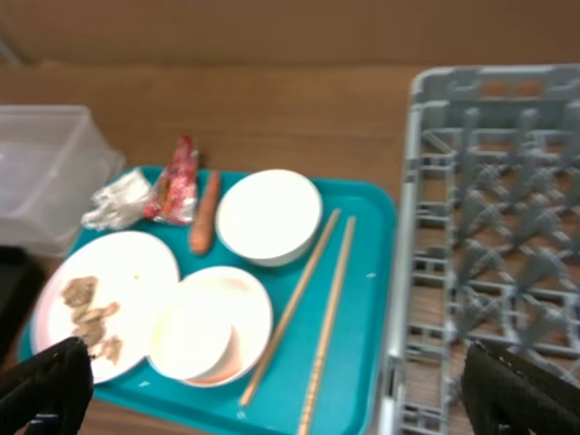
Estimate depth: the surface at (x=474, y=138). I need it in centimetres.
Approximately 47.1cm.

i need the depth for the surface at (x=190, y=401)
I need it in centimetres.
Approximately 39.3cm.

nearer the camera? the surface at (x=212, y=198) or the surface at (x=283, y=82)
The surface at (x=212, y=198).

